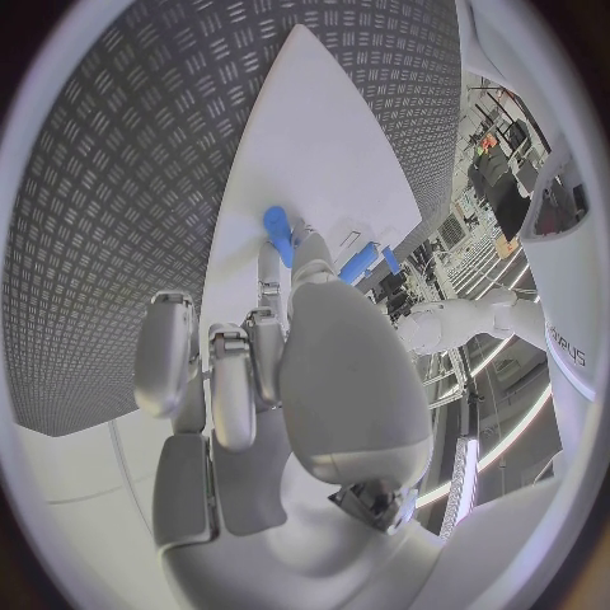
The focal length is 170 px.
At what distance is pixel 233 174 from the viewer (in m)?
0.069

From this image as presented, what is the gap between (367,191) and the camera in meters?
0.130

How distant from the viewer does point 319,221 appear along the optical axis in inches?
5.20

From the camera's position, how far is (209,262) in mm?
105

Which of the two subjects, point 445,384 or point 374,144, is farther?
point 445,384

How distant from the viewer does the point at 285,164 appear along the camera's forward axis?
7.8 centimetres

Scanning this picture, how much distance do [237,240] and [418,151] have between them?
0.577 ft

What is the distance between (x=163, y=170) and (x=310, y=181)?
0.079 meters

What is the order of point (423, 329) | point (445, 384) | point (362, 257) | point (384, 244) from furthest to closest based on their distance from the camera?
point (445, 384) > point (423, 329) > point (384, 244) > point (362, 257)

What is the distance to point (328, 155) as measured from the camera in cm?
8.5

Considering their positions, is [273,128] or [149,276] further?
[149,276]

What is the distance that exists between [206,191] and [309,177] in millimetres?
58

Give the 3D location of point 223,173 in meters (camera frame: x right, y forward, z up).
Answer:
(-0.036, 0.067, 0.049)

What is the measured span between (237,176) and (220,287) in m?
0.082

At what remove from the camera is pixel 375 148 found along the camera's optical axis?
93mm

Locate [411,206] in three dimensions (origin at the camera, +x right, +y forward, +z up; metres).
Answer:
(0.165, 0.207, 0.116)

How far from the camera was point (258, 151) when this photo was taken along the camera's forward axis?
6.6 cm

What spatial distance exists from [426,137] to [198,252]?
20.4 centimetres

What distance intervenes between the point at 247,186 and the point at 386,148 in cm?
10.4

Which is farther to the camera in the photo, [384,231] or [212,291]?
[384,231]

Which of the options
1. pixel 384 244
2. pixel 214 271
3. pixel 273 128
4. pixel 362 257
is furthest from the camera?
pixel 384 244

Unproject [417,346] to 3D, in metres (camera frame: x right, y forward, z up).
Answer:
(0.292, 0.362, -0.084)

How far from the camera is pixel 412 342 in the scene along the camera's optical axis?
0.371 m
